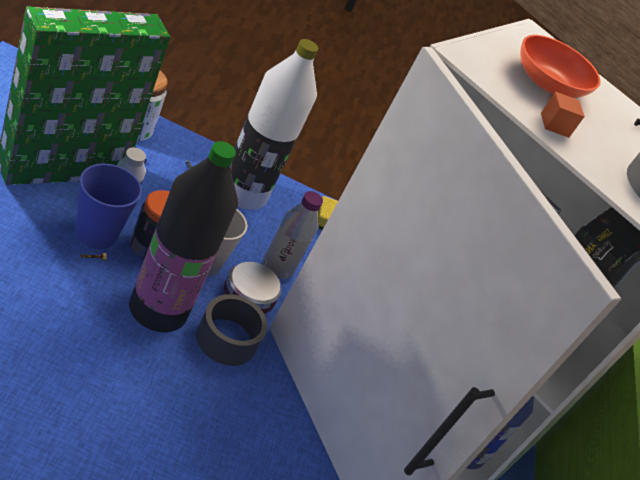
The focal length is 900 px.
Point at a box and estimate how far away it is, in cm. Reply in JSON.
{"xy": [78, 91], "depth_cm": 128.4}
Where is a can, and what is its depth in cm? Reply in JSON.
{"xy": [254, 284], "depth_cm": 136.2}
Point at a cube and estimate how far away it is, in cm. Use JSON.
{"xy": [562, 114], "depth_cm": 98.3}
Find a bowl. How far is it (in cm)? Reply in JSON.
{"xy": [558, 66], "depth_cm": 110.5}
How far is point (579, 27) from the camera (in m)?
4.375
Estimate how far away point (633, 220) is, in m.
0.935
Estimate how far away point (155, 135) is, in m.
1.572
